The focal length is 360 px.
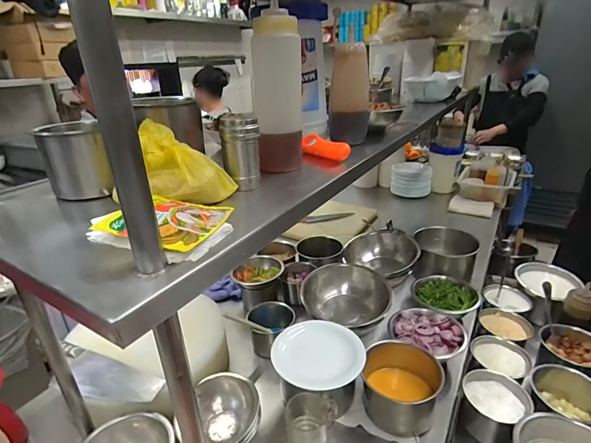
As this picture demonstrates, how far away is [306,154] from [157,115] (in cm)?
25.6

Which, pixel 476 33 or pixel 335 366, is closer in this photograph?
pixel 335 366

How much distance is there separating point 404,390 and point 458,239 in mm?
563

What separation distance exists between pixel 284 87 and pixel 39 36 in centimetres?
159.8

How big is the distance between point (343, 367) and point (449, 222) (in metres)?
1.038

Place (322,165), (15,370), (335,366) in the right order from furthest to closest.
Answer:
(15,370)
(335,366)
(322,165)

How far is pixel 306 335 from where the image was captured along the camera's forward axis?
731 millimetres

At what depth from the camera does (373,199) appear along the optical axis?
1951 millimetres

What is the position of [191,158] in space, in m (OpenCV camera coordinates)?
(-0.124, -0.075, 0.421)

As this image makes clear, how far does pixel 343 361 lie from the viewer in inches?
28.01

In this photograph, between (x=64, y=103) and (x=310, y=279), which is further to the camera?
(x=64, y=103)

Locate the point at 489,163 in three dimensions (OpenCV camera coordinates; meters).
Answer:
(0.923, -0.276, 1.727)

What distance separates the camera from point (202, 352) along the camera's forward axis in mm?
782

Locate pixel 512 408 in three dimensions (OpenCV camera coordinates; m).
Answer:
(0.425, 0.367, 0.711)

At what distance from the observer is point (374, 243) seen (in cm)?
115.1

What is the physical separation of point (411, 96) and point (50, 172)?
3.875 ft

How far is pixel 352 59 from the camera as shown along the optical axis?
0.655 meters

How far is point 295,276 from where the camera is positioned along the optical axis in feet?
3.636

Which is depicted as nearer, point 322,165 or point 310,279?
point 322,165

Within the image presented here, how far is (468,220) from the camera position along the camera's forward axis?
147.4 centimetres

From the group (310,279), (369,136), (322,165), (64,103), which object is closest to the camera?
(322,165)

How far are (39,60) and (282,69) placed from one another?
1617mm

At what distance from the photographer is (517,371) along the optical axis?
793 millimetres
